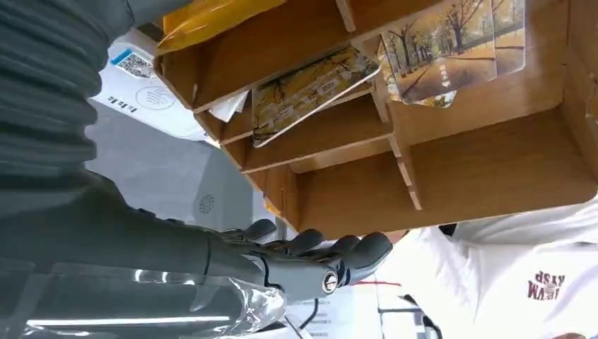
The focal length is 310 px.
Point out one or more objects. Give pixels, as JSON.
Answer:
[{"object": "QR label", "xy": [135, 67]}]

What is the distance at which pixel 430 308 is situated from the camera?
2.022 feet

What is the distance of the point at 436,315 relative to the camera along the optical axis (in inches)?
24.27
